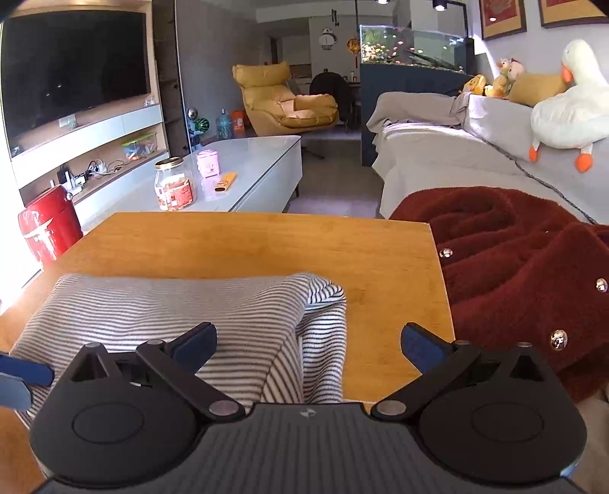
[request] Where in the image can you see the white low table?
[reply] (251, 167)
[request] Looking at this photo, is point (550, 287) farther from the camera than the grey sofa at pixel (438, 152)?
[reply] Nope
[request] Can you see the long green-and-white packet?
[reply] Nope
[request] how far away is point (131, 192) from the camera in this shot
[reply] 0.975 meters
